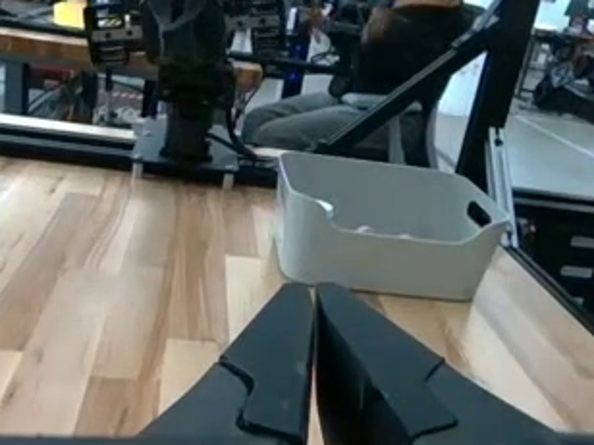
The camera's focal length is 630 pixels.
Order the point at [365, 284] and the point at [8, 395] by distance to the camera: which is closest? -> the point at [8, 395]
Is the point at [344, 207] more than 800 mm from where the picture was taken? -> no
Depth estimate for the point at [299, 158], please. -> 624 mm
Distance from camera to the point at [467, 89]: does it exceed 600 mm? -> yes
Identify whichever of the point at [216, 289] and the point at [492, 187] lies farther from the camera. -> the point at [492, 187]
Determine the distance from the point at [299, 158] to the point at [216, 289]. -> 179 mm
